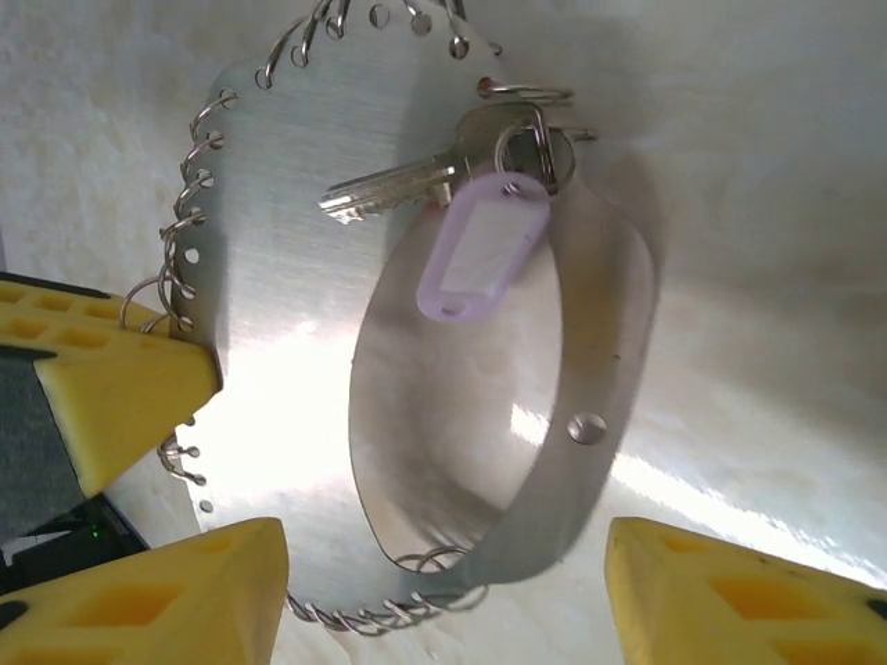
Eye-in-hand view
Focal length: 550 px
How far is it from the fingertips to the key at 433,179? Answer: The straight-line distance between the gripper tips and the key at 433,179 is 7.5 cm.
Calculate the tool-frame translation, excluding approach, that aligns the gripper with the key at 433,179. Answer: To center the key at 433,179 on the tool axis, the gripper moves 0.3 cm to the left and 5.2 cm up.
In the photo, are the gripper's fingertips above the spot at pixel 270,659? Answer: Yes.
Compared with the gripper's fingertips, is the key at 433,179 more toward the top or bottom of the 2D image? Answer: The key at 433,179 is nearer the top of the 2D image than the gripper's fingertips.
